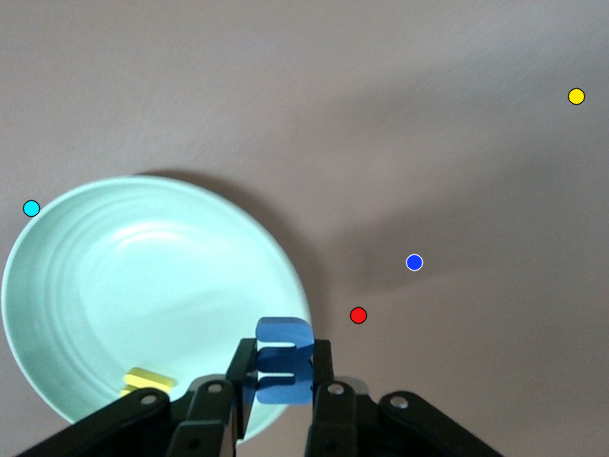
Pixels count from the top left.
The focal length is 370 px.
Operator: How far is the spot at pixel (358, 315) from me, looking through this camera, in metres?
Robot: That's 0.260 meters.
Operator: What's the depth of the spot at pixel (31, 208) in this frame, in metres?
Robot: 0.246 meters.
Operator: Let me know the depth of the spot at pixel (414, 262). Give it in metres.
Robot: Looks like 0.248 meters.
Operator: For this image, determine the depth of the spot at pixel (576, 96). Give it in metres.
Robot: The camera is 0.219 meters from the spot at pixel (576, 96).
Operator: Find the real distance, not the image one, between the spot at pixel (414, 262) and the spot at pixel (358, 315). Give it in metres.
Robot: 0.054 meters
